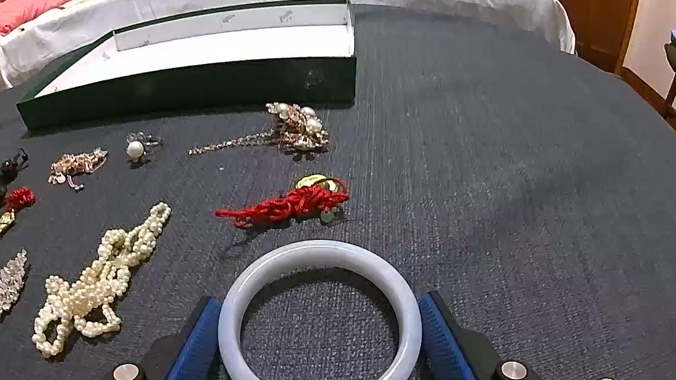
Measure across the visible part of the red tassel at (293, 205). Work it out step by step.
Physical span ≈ 5.5 cm
Opposite edges: (234, 220), (346, 192)
Span in the image = √((346 - 234)² + (220 - 192)²) = 115 px
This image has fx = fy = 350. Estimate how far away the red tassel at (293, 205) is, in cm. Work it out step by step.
Depth = focal length × physical span / span in the image = 350 × 5.5 / 115 = 16.7 cm
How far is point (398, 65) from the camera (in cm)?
29.8
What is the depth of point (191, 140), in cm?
21.9
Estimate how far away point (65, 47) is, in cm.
58.0
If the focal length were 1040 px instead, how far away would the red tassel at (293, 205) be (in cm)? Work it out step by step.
Depth = focal length × physical span / span in the image = 1040 × 5.5 / 115 = 49.7 cm
